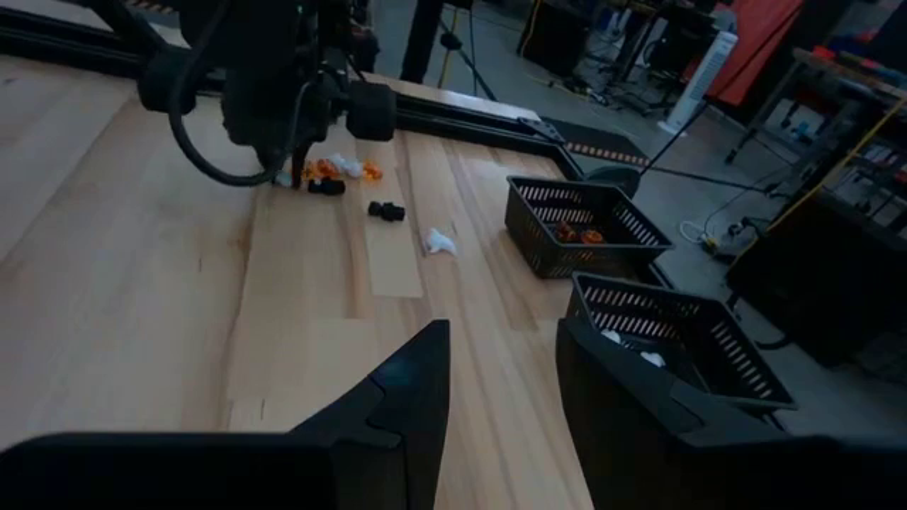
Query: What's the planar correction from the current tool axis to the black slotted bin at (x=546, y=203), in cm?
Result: Shift 8.6 centimetres to the right and 6.8 centimetres down.
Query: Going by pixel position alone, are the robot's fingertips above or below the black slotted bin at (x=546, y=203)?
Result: In the image, the robot's fingertips are below the black slotted bin at (x=546, y=203).
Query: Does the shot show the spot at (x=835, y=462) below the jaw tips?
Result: Yes.
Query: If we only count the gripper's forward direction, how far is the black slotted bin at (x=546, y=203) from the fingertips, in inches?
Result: I'd say 15.8 inches.
